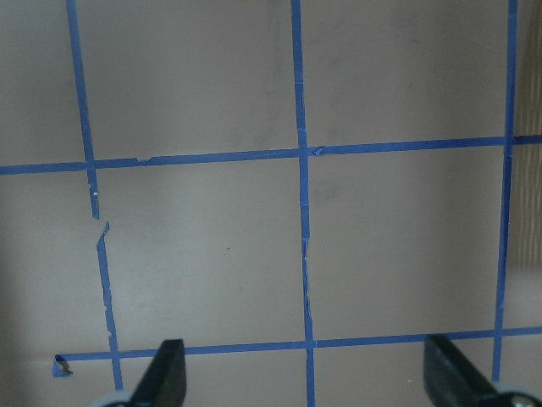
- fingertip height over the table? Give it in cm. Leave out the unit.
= 30.6
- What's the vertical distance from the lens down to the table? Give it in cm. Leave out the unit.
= 45.4
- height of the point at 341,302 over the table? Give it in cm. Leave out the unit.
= 0.0
